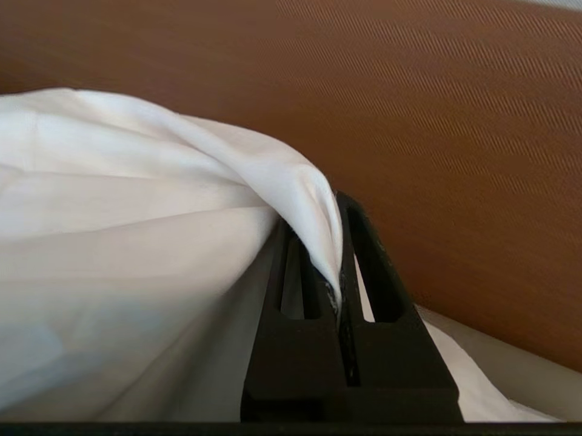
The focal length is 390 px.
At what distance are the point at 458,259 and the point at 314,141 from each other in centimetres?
17.6

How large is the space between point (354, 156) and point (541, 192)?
0.152m

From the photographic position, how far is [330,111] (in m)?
0.338

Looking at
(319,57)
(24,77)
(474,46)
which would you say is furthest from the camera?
(24,77)

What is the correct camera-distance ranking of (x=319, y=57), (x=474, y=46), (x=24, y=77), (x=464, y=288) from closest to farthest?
(x=474, y=46), (x=319, y=57), (x=464, y=288), (x=24, y=77)

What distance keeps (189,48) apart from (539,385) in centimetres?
51.6

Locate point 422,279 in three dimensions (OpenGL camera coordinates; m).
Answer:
(0.136, -0.064, -0.403)

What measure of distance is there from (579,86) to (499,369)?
325mm

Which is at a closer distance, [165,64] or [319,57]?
[319,57]

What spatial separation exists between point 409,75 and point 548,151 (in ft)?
0.377

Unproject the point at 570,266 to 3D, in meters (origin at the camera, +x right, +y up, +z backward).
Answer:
(0.236, -0.041, -0.323)

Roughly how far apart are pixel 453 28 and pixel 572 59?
0.252 ft

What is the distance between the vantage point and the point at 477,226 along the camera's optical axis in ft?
1.108

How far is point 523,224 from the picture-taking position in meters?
0.318

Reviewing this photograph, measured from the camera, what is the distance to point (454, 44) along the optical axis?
269mm

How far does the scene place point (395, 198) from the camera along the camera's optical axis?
358 mm

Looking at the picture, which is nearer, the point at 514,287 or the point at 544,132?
the point at 544,132

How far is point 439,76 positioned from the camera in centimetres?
28.4

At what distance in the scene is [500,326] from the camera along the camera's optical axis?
39.4cm

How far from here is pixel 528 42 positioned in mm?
250

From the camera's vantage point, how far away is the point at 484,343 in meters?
0.432

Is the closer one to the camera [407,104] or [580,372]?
[407,104]

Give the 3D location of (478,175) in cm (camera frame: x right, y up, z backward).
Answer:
(15.1, 3.4, -31.2)
